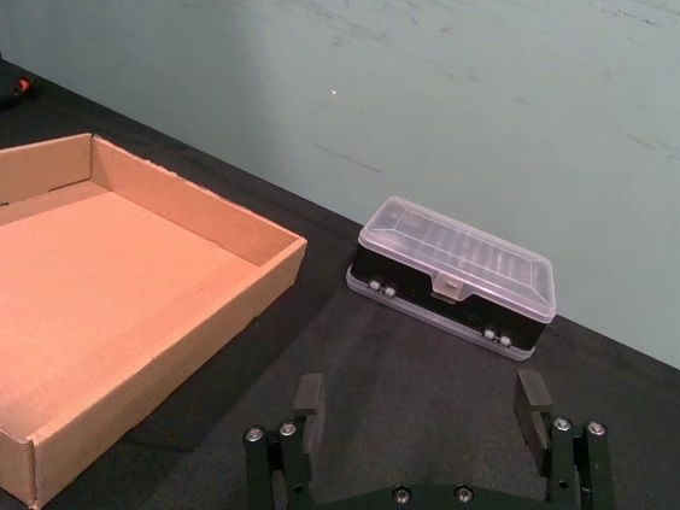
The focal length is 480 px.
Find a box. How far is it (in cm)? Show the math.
Location: (443, 271)
Edge pixels: (359, 236), (552, 318)
Size in the image = √((552 − 359)² + (318 − 236)²) = 210 px
Physical size ≈ 15.5 cm
Distance = focal length × physical size / size in the image = 480 × 15.5 / 210 = 35.4 cm
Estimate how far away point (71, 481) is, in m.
0.196
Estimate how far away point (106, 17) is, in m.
0.815
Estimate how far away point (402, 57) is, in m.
0.669
